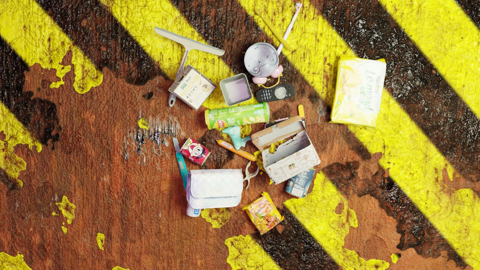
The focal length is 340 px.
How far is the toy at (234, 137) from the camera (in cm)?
122.3
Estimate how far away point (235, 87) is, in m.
1.118
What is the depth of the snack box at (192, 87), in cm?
118.3
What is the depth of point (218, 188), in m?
1.157
